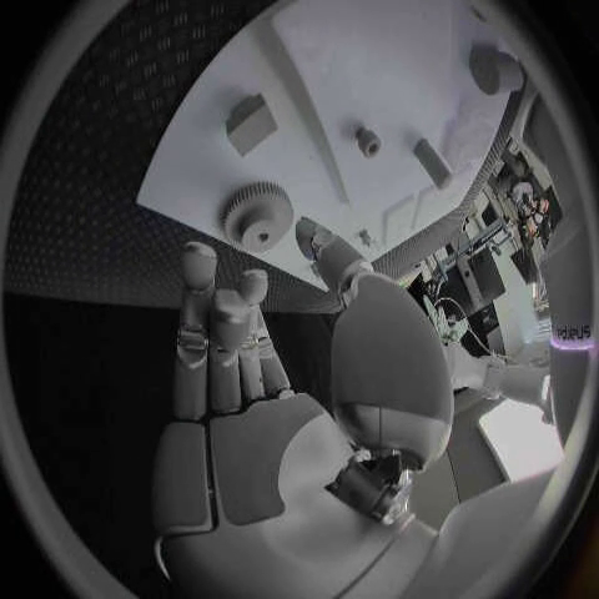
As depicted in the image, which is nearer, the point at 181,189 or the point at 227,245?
the point at 181,189

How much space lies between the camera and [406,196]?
185 mm

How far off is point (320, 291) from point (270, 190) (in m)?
0.314

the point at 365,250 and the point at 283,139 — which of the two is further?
the point at 365,250

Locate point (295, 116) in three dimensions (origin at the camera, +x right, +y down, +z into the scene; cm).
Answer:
(0.0, -8.8, 7.8)

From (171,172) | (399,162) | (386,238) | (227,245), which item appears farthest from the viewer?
(386,238)

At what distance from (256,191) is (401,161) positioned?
0.422 ft

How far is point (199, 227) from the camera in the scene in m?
0.123

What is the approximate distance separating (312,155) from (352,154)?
2.9 cm

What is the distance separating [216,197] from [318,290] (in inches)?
12.57

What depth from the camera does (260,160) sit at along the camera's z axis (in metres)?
0.097

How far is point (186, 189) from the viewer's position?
9.0 cm

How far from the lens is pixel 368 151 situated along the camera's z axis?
0.087 meters

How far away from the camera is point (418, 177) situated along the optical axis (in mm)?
154

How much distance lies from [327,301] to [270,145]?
1.537 feet

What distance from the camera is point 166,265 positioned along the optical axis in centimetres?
14.2

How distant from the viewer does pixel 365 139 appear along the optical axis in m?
0.080

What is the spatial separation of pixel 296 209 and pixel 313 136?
62 mm

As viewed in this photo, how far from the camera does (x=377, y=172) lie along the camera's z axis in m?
0.123

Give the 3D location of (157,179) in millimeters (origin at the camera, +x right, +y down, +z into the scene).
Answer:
(-85, -60, 74)

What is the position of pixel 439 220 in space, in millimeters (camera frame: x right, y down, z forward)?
(352, -154, 303)

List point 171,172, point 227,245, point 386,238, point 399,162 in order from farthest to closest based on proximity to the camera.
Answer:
1. point 386,238
2. point 227,245
3. point 399,162
4. point 171,172

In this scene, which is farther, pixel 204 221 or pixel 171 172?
pixel 204 221
